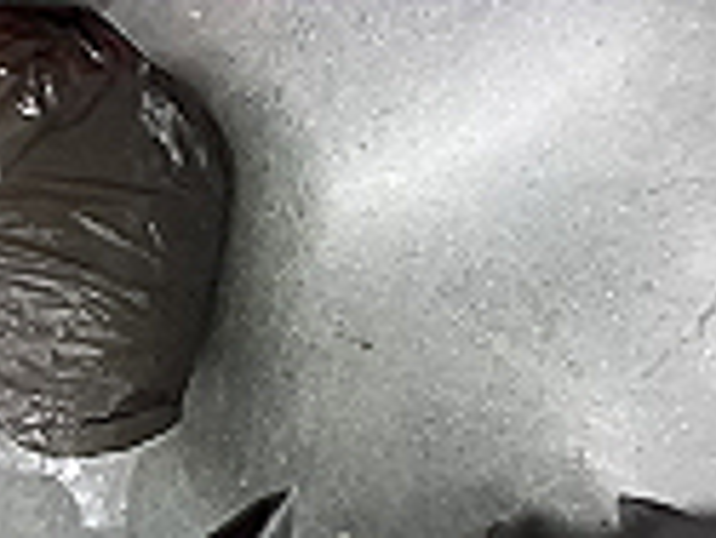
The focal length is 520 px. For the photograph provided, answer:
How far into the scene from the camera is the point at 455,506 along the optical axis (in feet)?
1.317

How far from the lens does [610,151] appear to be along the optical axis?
0.345m

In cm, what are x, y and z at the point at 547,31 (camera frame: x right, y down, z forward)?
(13.5, -17.1, 36.3)

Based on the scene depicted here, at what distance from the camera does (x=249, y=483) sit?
500mm

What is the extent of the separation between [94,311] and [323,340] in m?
0.179

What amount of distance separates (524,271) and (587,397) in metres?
0.099

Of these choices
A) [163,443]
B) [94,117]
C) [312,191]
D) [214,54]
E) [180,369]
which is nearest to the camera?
[94,117]

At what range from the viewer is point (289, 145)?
1.548 feet

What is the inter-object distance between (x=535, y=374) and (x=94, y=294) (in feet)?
1.050

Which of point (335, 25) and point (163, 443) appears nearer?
point (335, 25)

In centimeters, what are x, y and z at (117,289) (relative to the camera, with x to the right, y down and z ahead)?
(-17.3, 1.5, 38.5)

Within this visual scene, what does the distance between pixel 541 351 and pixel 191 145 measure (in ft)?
1.052

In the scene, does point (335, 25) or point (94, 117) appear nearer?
point (94, 117)

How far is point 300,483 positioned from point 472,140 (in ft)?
1.096

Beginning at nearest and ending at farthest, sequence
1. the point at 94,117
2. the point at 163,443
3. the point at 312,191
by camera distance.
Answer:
1. the point at 94,117
2. the point at 312,191
3. the point at 163,443

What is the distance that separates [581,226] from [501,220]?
0.186 ft

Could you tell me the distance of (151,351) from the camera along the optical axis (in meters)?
0.401

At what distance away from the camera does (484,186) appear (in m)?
0.388

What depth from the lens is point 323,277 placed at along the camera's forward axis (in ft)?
1.500

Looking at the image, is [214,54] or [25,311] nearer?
[25,311]

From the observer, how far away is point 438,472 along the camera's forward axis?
0.408 metres

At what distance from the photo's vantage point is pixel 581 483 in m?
0.356

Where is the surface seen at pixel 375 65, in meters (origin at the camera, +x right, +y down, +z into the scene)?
(0.015, -0.169, 0.428)
